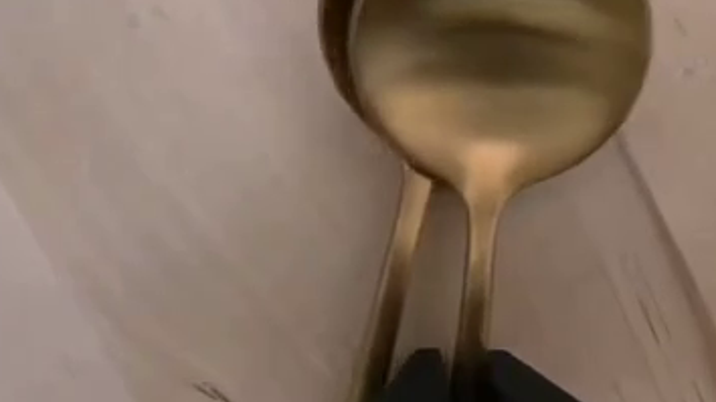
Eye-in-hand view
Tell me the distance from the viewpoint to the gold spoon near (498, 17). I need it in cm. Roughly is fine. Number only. 9
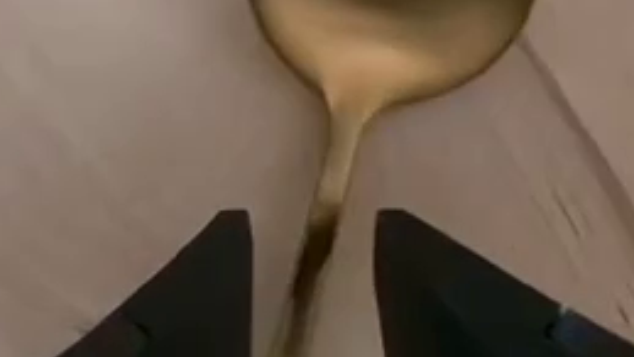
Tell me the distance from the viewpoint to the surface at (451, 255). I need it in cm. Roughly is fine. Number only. 9
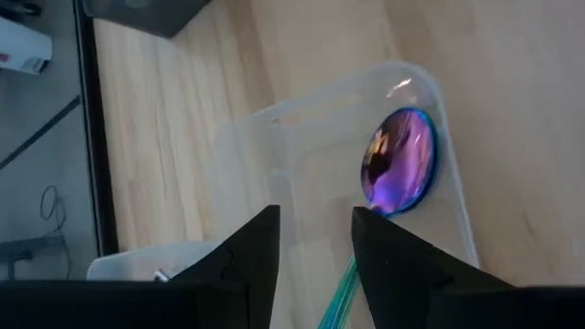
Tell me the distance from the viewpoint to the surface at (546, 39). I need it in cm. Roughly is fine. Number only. 18
